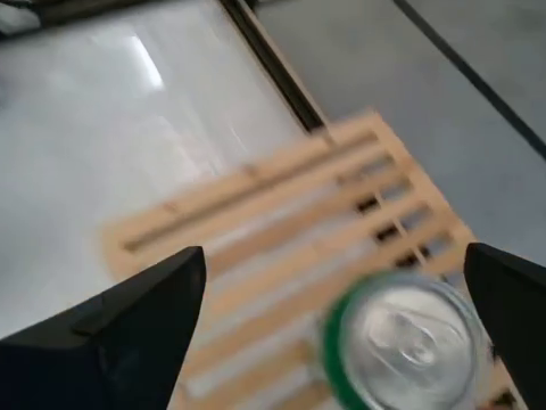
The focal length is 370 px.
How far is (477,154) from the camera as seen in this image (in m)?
1.431

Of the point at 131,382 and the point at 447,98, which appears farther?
the point at 447,98

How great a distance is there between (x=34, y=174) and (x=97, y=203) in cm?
9.2

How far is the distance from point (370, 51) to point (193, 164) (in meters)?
1.420

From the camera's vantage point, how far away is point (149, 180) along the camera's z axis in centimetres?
48.3

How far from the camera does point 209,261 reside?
26.4 cm

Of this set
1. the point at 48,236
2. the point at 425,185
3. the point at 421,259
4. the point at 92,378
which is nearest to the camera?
the point at 92,378

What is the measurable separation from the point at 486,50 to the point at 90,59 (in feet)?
5.849

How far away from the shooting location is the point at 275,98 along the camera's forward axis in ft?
1.785

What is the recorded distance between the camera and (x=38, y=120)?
520mm

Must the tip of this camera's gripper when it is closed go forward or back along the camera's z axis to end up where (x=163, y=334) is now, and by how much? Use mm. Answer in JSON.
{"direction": "back", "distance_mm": 23}

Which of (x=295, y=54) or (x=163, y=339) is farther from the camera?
(x=295, y=54)

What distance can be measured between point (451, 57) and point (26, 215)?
1796mm

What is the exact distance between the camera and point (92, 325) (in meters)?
0.066

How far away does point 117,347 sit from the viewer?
0.070 meters

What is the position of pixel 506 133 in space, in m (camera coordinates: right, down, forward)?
(0.982, -0.299, 1.480)

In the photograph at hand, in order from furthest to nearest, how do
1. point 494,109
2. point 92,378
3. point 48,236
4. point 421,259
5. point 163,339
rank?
1. point 494,109
2. point 48,236
3. point 421,259
4. point 163,339
5. point 92,378

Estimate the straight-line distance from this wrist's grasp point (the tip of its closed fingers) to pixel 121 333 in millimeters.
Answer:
60

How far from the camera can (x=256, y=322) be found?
0.240m

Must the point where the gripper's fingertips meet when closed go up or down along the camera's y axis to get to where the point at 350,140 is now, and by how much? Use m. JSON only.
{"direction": "up", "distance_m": 0.073}

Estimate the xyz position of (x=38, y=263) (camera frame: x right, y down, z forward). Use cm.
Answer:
(-26.3, 6.6, 43.7)

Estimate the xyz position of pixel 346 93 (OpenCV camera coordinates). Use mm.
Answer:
(309, -464, 1534)

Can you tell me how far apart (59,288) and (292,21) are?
1.619 meters

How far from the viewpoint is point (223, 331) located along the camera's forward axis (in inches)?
9.68

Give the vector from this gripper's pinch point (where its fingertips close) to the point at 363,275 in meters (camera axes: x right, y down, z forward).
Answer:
(0.045, 0.031, 0.149)

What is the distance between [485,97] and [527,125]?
0.215 metres

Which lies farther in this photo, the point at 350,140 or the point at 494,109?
the point at 494,109
